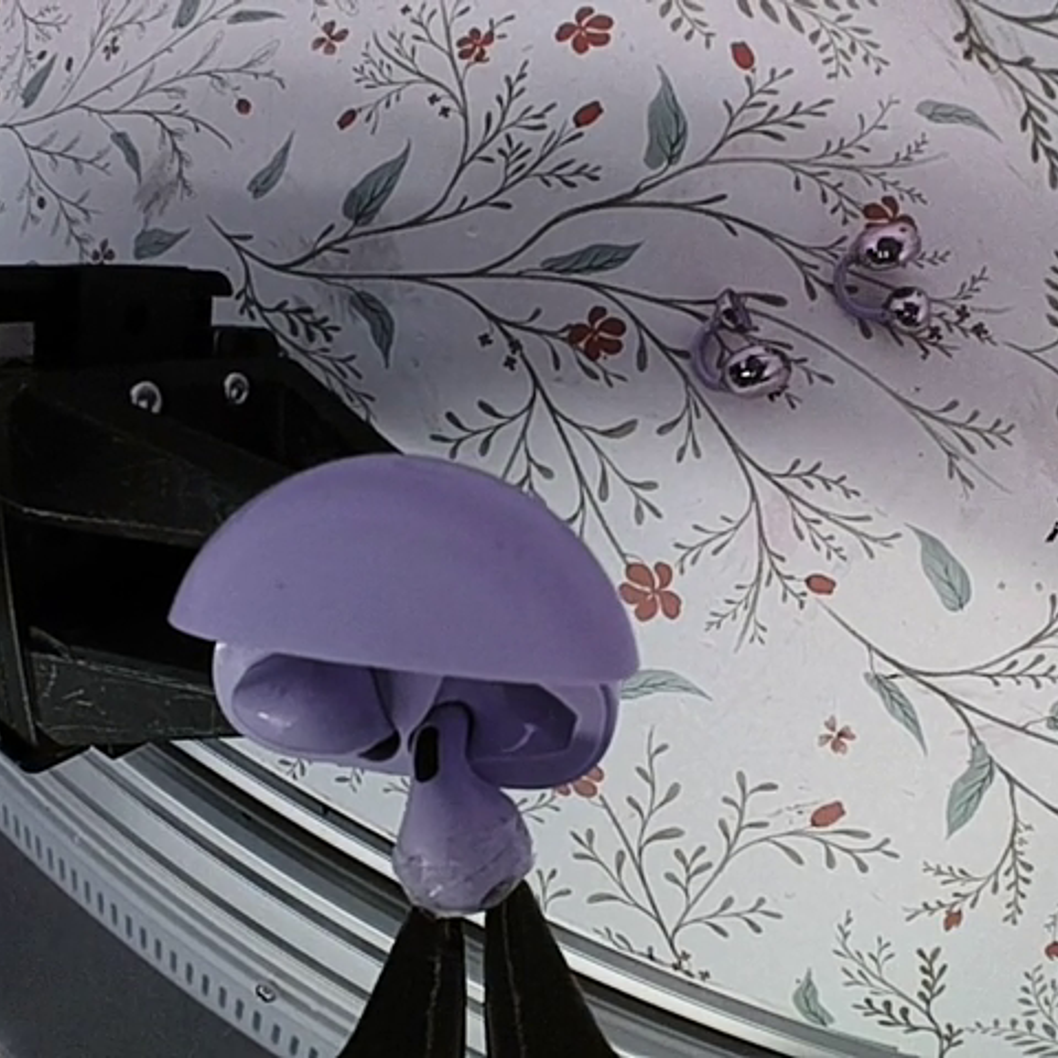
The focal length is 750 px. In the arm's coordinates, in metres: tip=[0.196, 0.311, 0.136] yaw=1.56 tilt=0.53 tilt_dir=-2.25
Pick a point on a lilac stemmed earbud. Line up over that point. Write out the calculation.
Lilac stemmed earbud: pixel (735, 364)
Going straight down, the gripper lands at: (655, 652)
Gap right in the image ≈ 0.023 m
Gap up in the image ≈ 0.079 m
Image right, in the arm's axes = (cos(yaw), sin(yaw)) = (cos(1.56), sin(1.56)) = (0.011, 1.000)
Image up, in the arm's axes = (-sin(yaw), cos(yaw)) = (-1.000, 0.011)
Move = gap right × image right + gap up × image up = 0.023 × (0.011, 1.000) + 0.079 × (-1.000, 0.011) = (-0.079, 0.024) m
Goal = tip + move = (0.196, 0.311) + (-0.079, 0.024) = (0.117, 0.335) m
Length of the move = √((-0.079)² + 0.024²) = 0.083 m
Lined up to begin with (within 0.02 m)? 0.083 ≥ 0.02, so no
